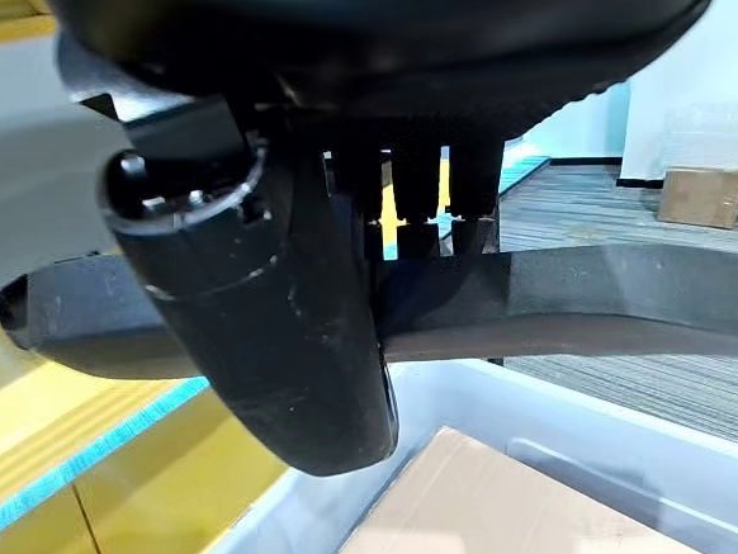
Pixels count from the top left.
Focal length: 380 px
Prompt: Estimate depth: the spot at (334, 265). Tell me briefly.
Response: Looks like 0.064 m.

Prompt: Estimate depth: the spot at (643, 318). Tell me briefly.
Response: Looks like 0.078 m.

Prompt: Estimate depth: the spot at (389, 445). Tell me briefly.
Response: Looks like 0.088 m.

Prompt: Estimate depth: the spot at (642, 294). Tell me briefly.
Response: Looks like 0.080 m.

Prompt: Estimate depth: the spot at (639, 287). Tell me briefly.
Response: Looks like 0.081 m.

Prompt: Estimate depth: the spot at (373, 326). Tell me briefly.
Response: Looks like 0.077 m.

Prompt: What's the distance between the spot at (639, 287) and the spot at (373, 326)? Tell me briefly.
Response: About 0.058 m.

